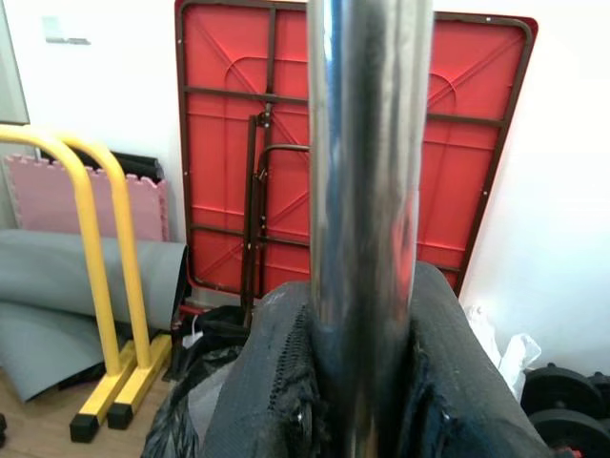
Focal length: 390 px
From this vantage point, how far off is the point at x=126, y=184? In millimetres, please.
947 mm
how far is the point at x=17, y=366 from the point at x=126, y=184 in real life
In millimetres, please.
586 mm
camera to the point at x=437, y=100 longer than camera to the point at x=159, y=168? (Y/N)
N
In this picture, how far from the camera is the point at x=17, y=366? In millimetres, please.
1035 mm
